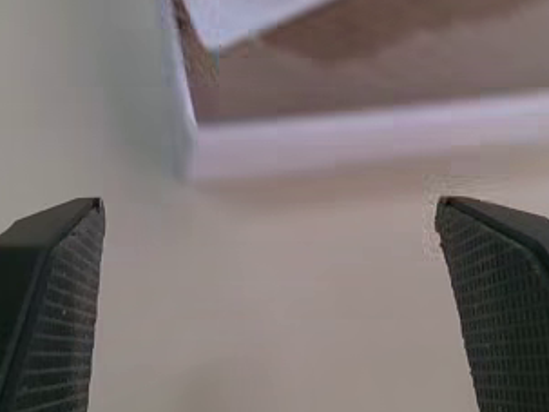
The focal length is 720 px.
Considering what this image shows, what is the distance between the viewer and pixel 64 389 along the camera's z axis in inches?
2.94

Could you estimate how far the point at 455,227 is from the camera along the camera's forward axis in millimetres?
99

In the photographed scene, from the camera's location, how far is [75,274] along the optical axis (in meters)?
0.081

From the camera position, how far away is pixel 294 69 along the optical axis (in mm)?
172

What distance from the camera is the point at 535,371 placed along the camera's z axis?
0.076 m

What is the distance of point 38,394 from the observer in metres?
0.067

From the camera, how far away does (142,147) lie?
0.158 metres

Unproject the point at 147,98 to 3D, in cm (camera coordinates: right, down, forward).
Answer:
(-3.0, -2.5, 16.5)

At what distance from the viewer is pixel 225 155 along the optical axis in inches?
6.04

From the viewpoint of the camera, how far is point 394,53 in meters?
0.179
